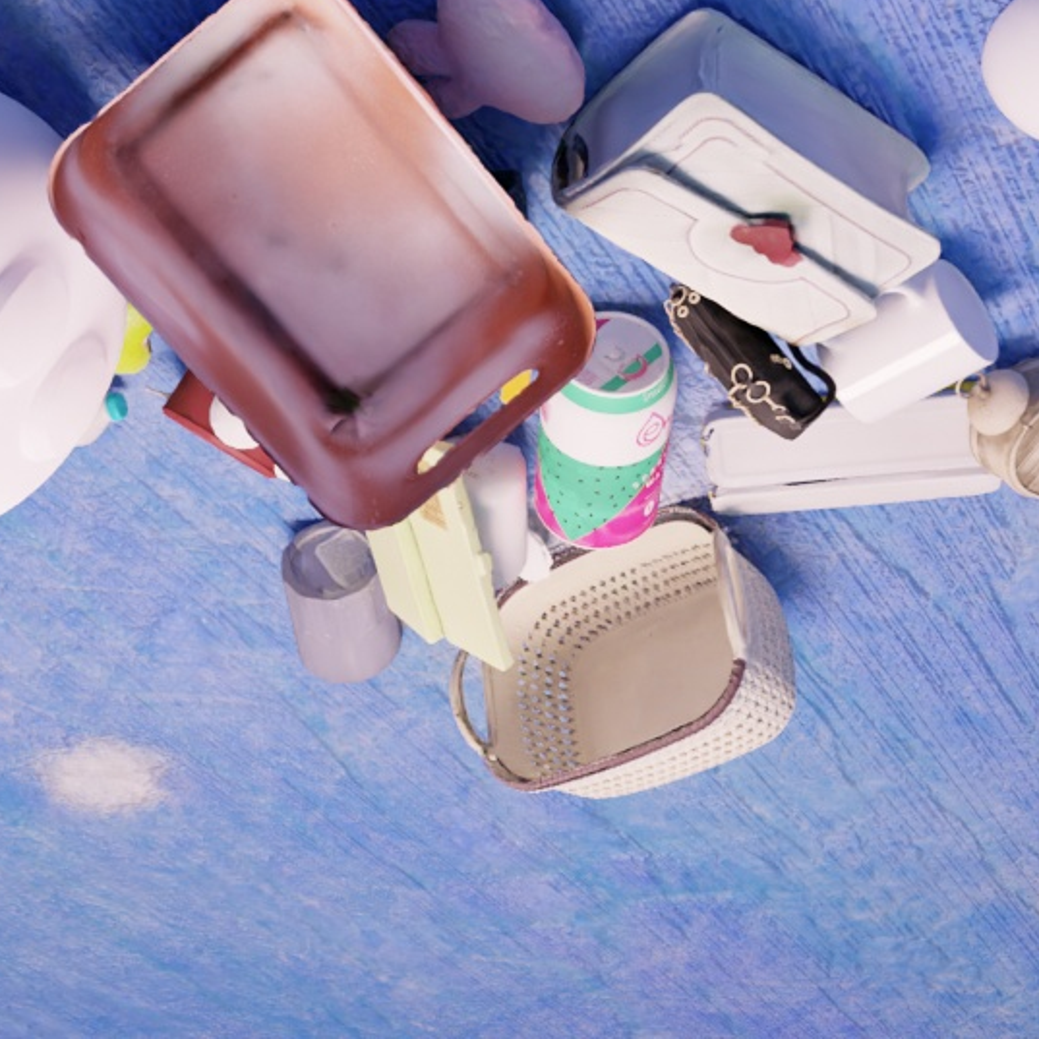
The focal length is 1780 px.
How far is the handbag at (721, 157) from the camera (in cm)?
103.6
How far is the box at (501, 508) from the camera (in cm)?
129.0
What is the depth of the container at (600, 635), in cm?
133.9
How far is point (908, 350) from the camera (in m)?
1.089
